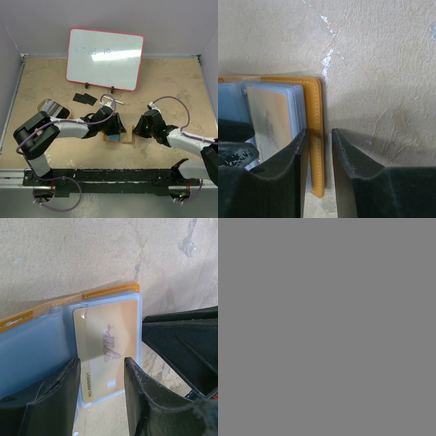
**side-to-side offset of the card holder at (316,136) from fingertips
Answer in inches.**
left: 0.1 inches

